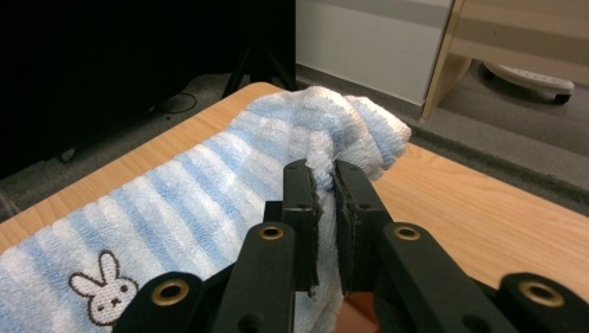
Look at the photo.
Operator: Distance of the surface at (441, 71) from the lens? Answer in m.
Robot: roughly 1.21 m
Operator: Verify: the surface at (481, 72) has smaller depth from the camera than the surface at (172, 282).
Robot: nope
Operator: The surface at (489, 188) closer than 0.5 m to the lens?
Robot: yep
